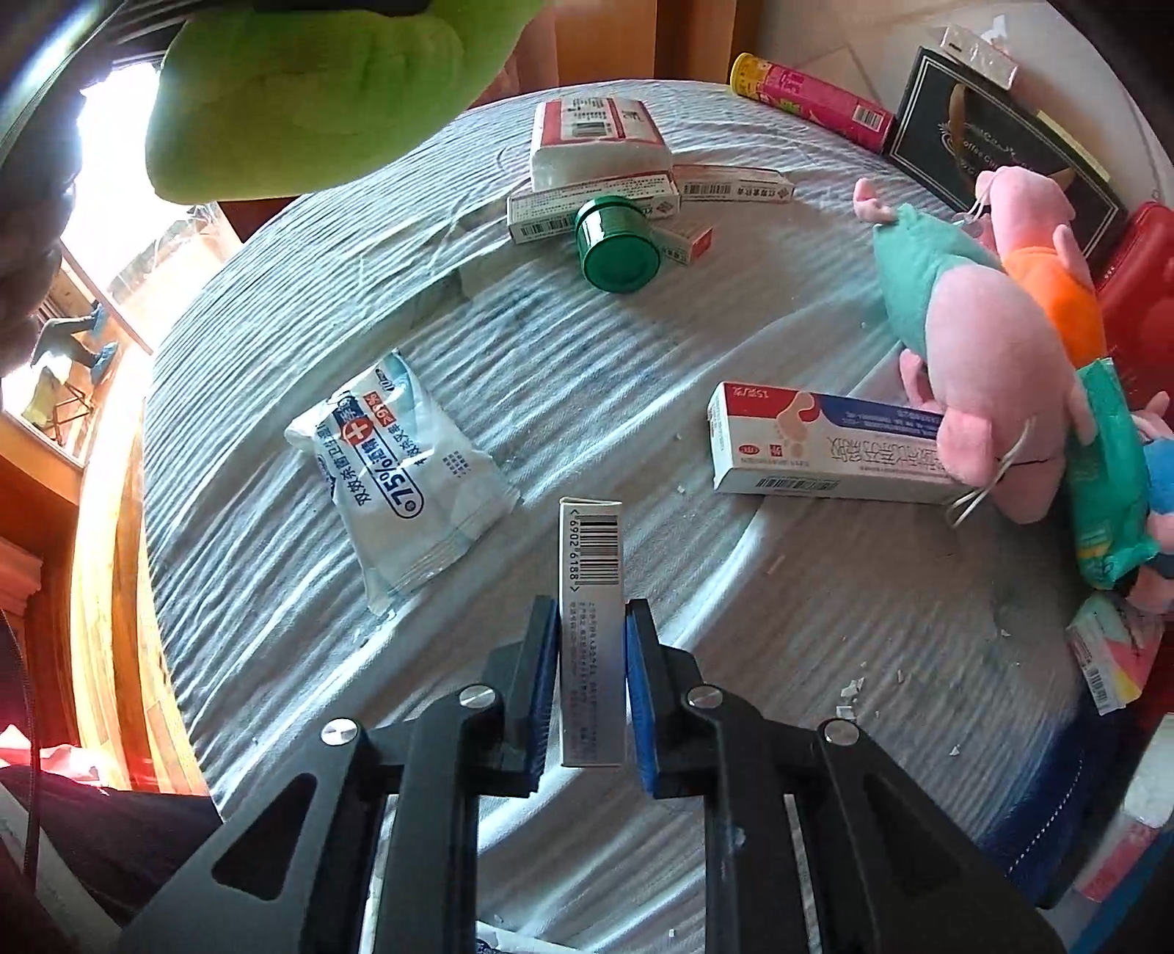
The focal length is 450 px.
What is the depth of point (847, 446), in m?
0.163
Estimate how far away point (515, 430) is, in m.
0.196
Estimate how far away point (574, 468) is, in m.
0.183
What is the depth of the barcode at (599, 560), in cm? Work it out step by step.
Actual span ~ 1.9 cm
Opposite edges: (599, 516), (599, 585)
Span in pixels = 585 - 516 = 69 px
Depth = focal length * actual span / span in pixels = 450 * 1.9 / 69 = 12.4 cm
